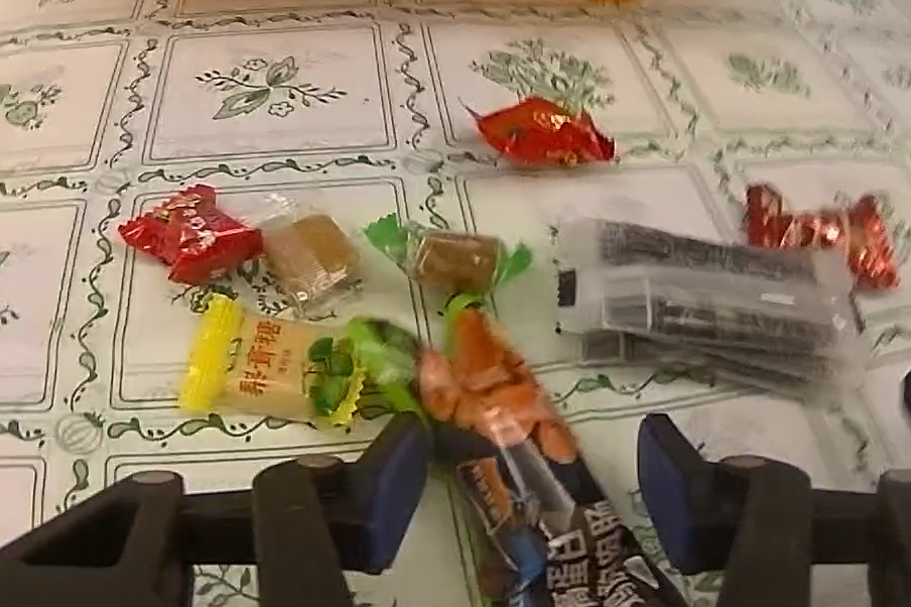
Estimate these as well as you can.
If a flash went off at the camera, which object would its light reach first, the red foil candy at <546, 133> or the long orange-and-black snack bar at <502, 414>?
The long orange-and-black snack bar.
Turning the picture 90 degrees anticlockwise into portrait, which half would hold the yellow candy at <251, 373>, the top or bottom?
Bottom.
Suppose the image is rotated 180 degrees. Which of the red twist candy at <818, 237> or the long orange-and-black snack bar at <502, 414> would end up nearer the top edge?
The long orange-and-black snack bar.
To shift a zoomed-in viewing window from the red packet at <188, 242> over to the red foil candy at <546, 133>, would the window move right or left?
Right.
Which side of the frame should the arm head for if it wants to touch the red packet at <188, 242>: right or left?
Left.
For a viewer looking at a mirror reflection of this photo, which item sits on the right-hand side, the red twist candy at <818, 237> or the yellow candy at <251, 373>?
The yellow candy.
